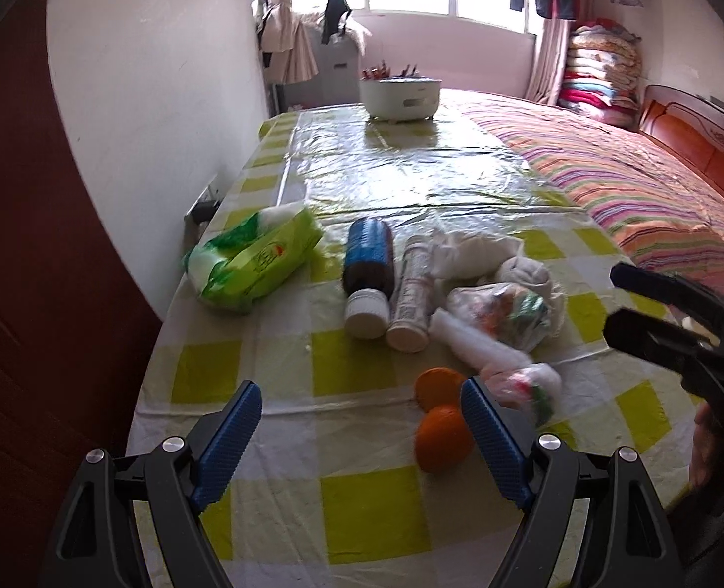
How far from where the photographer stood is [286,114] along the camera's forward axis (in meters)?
0.86

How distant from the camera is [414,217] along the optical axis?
34.9 centimetres

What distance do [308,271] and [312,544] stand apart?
0.749 ft

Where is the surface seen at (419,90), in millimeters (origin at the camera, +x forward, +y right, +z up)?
(632, 146, 513)

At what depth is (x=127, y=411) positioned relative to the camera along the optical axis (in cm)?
20.0

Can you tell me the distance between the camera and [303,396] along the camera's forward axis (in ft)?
0.64

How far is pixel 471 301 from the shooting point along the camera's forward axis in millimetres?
189

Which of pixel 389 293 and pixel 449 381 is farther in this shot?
pixel 389 293

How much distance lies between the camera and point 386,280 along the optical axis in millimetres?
229

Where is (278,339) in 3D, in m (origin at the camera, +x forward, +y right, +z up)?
(0.230, -0.065, -0.035)

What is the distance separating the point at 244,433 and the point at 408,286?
6.40 inches

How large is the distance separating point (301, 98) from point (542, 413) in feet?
7.48

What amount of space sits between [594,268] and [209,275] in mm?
402

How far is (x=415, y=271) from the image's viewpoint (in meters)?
0.23

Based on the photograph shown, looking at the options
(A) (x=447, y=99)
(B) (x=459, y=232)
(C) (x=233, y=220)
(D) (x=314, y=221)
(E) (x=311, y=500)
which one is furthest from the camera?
(A) (x=447, y=99)

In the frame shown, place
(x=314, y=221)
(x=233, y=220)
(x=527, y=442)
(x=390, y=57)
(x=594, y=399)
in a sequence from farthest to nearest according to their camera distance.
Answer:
(x=390, y=57), (x=233, y=220), (x=314, y=221), (x=594, y=399), (x=527, y=442)

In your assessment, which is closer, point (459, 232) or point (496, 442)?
point (496, 442)

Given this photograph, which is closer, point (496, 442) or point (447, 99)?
point (496, 442)

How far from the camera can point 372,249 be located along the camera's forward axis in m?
0.24

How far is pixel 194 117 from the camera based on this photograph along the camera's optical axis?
630 mm

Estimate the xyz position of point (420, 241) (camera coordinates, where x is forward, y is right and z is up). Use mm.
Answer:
(259, 51, 46)

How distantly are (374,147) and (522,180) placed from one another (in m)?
0.28

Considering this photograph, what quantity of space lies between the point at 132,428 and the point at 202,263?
15.6 centimetres
